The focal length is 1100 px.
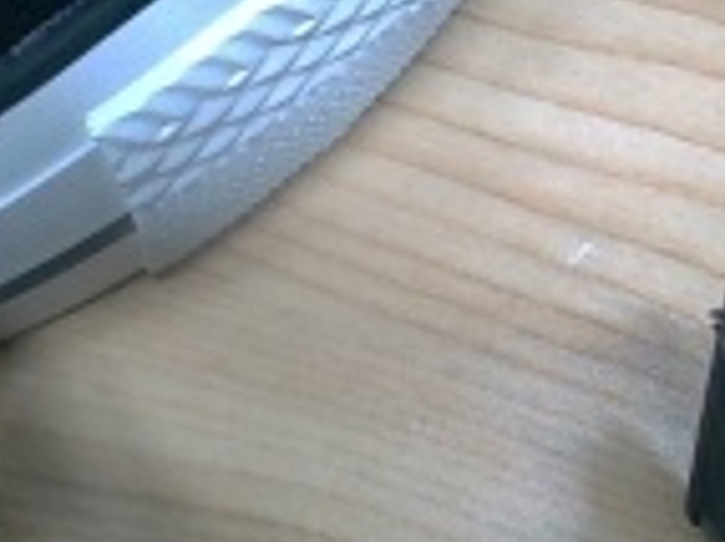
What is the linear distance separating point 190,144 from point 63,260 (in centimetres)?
1.9

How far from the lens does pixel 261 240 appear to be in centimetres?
13.0

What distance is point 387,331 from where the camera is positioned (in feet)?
0.408

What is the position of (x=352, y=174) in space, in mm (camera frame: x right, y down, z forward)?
(-2, -11, 128)

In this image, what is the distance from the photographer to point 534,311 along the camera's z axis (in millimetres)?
120

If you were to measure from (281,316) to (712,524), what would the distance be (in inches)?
2.08

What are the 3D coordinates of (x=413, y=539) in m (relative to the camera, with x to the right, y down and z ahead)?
(0.005, 0.029, 0.118)

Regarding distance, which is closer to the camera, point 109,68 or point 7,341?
point 109,68

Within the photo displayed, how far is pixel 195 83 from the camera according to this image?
0.358 ft

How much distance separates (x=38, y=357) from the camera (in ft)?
0.421

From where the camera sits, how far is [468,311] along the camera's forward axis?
121 millimetres

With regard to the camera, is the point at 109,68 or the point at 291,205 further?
the point at 291,205

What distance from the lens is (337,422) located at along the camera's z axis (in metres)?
0.123

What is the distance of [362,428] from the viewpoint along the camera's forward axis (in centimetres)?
12.3

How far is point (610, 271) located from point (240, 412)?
44 millimetres

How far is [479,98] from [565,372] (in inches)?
1.40

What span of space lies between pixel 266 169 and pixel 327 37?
17 millimetres

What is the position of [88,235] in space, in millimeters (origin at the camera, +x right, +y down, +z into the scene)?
(-30, -4, 116)

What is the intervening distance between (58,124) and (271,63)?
2.3 cm

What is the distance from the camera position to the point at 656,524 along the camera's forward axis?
0.391 ft
